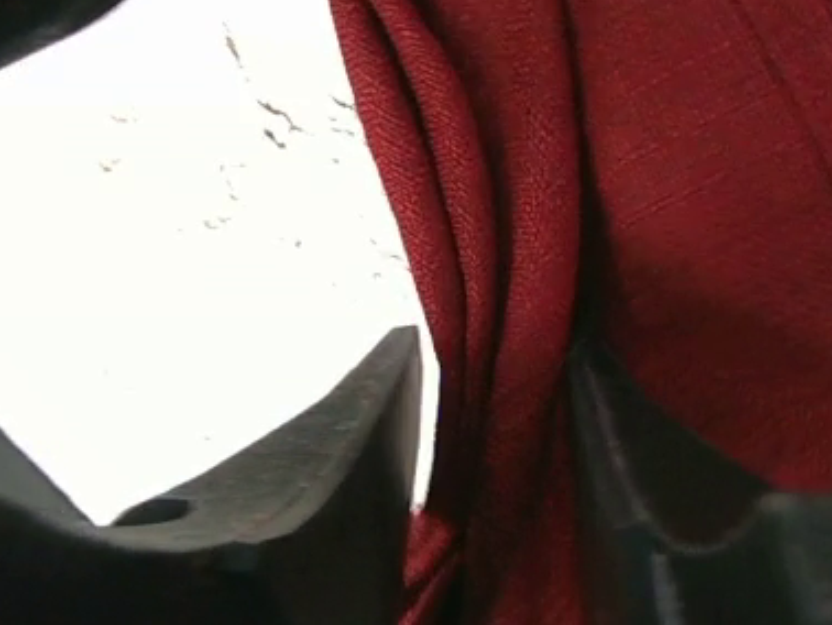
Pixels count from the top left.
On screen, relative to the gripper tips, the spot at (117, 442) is lower.
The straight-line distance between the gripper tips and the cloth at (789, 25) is 7.2 cm.
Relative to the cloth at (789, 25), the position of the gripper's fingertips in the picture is lower.
